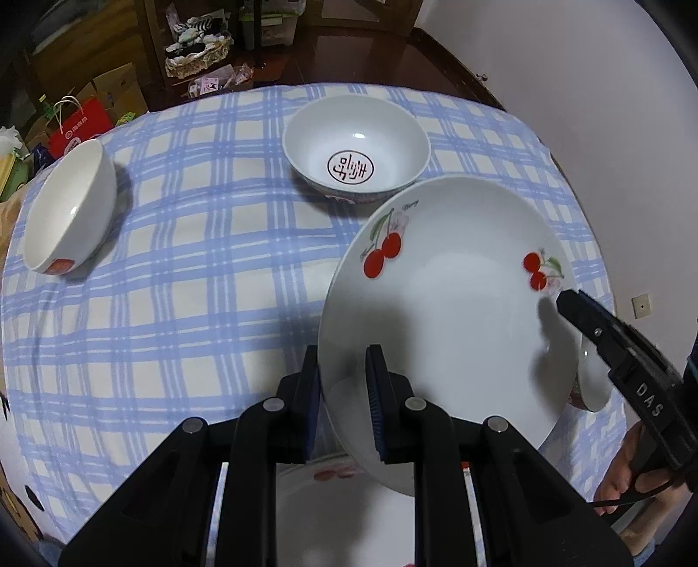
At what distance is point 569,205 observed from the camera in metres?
0.291

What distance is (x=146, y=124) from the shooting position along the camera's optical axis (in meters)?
0.206

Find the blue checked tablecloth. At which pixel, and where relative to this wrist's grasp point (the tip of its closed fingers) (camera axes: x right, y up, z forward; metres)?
[175,305], offset (-0.126, 0.019, 0.039)

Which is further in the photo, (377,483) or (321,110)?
(321,110)

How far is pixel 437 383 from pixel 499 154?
0.296 metres

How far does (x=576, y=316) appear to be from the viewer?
0.123 m

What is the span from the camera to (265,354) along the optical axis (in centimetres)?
17.1

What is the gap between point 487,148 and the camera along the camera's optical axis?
27.0 centimetres

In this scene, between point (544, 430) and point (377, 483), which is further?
point (377, 483)

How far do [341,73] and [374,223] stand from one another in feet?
4.164

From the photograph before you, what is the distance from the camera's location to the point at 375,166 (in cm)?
22.6

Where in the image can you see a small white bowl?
[70,210]

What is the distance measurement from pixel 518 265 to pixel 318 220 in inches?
6.00

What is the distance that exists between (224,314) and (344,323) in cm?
10.0

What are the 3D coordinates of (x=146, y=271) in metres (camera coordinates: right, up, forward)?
(-0.159, 0.011, 0.172)

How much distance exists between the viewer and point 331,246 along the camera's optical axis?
0.198 meters

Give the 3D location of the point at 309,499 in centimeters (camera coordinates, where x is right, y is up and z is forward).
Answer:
(-2.5, -14.9, 14.1)

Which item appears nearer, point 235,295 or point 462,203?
point 462,203

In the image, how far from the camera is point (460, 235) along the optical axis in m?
0.150
